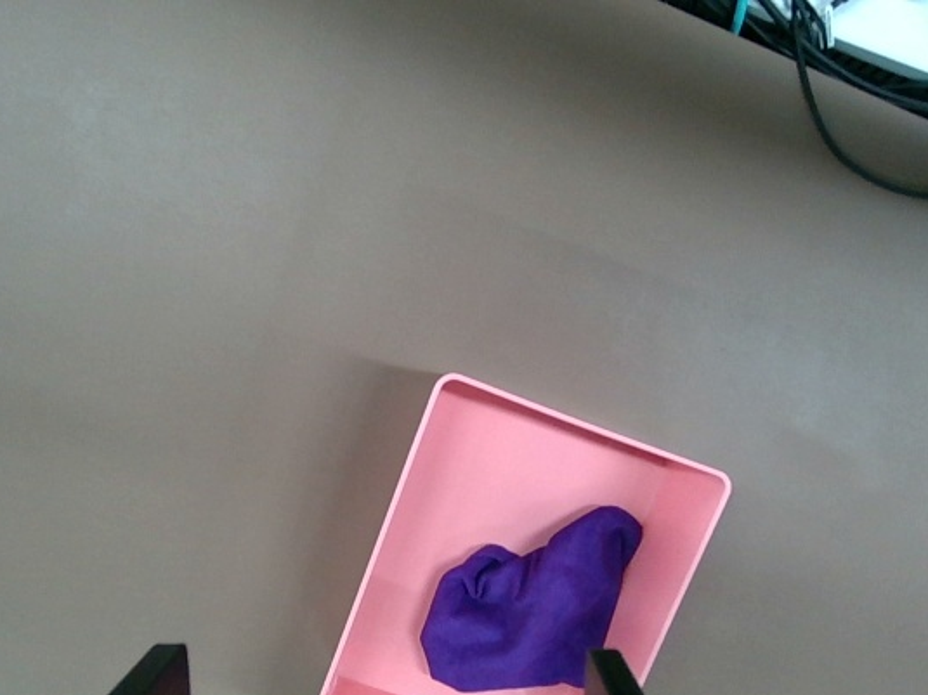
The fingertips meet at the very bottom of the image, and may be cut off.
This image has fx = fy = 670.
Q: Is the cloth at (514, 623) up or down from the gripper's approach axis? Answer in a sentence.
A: The gripper should go down.
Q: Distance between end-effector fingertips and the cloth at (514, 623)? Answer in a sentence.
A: It's 44.0 centimetres.
